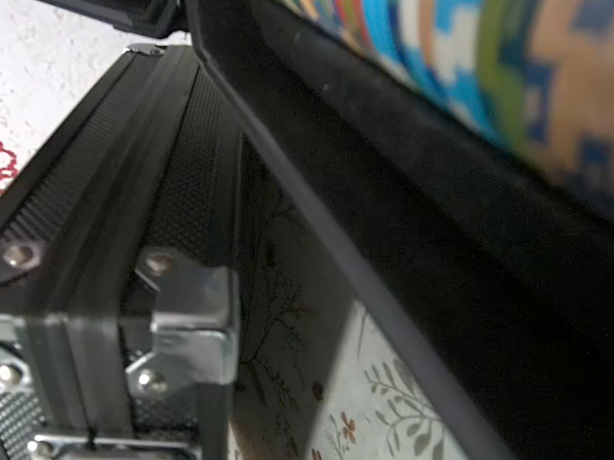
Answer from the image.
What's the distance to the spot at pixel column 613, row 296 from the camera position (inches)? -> 2.1
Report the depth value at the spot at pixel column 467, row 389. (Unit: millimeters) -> 49
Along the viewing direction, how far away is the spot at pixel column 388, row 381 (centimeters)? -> 15.2
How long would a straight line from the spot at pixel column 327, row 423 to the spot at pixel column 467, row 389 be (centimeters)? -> 16.3
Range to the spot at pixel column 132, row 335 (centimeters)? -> 7.7
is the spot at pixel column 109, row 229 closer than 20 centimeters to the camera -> yes
